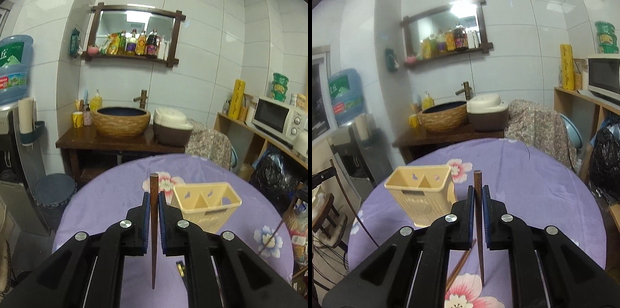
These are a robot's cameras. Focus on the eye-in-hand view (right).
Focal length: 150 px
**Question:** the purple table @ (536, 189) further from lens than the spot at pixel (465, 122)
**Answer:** No.

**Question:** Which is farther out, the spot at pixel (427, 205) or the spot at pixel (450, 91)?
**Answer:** The spot at pixel (450, 91).

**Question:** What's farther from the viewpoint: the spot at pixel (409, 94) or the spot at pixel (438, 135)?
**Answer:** The spot at pixel (409, 94).

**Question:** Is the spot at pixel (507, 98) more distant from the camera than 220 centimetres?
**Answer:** No.

